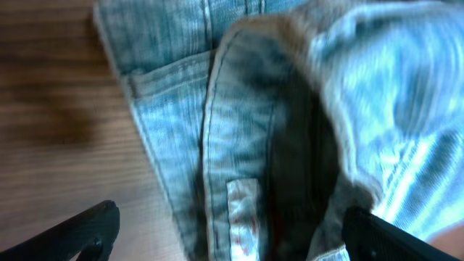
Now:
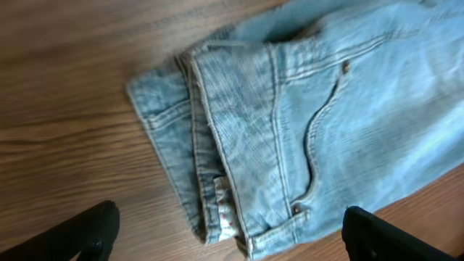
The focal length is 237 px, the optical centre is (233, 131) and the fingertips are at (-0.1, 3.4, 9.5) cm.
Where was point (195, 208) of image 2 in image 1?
[191, 221]
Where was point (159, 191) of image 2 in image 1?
[141, 192]
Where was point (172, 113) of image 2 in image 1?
[174, 73]
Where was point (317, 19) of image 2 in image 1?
out of view
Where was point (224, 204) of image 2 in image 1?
[238, 223]
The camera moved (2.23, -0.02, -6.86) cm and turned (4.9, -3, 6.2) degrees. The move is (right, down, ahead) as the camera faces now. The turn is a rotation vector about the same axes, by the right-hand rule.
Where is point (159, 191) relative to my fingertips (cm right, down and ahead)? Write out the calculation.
Match in image 1: (141, 192)
Lens distortion: small
Without the rotation = (141, 192) rotated by (-4.9, 3, -6.2) degrees = (161, 222)
Disparity in y = 222 - 191 = 31 px
Pixels from centre = 222 - 131 = 91 px
Depth = (focal length * move down - pixels from centre * move ahead) / disparity = (237 * (-0.02) - 91 * (-6.86)) / 31 = (-4.74 - (-624.26)) / 31 = 619.52 / 31 = 20.0 cm
Right of the camera = (x - centre x) * depth / focal length = (159 - 233) * 20.0 / 237 = -6.2 cm
Down from the camera = (y - centre y) * depth / focal length = (191 - 131) * 20.0 / 237 = 5.1 cm
Offset = (right, down, depth) - fingertips = (-6.2, 5.1, 20.0) - (-0.1, 3.4, 9.5) = (-6.1, 1.7, 10.5) cm
Between the fingers? no
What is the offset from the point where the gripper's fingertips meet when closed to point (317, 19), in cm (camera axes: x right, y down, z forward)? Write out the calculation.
Match in image 1: out of view, so can't triangulate
Depth by eye ≈ 20.4 cm
Right of the camera = (x - centre x) * depth / focal length = (317 - 233) * 20.4 / 237 = 7.2 cm
Down from the camera = (y - centre y) * depth / focal length = (19 - 131) * 20.4 / 237 = -9.6 cm
Offset = (right, down, depth) - fingertips = (7.2, -9.6, 20.4) - (-0.1, 3.4, 9.5) = (7.3, -13.0, 10.9) cm
Between the fingers? no
